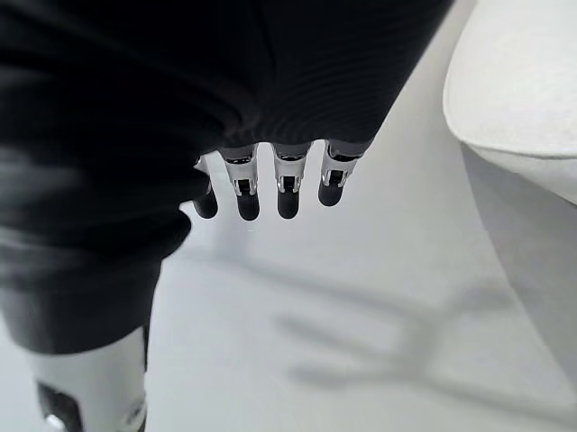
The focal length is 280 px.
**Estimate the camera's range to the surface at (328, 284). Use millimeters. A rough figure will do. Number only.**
441

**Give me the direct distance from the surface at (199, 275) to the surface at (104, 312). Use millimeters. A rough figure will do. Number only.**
433

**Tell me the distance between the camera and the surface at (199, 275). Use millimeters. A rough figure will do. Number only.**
480

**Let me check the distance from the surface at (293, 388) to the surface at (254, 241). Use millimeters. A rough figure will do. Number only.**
232

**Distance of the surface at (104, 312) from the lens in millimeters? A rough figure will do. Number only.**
61

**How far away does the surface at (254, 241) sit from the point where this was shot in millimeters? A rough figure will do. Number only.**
470

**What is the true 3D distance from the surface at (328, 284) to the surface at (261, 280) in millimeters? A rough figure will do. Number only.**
106

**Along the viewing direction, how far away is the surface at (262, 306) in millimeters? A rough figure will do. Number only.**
455

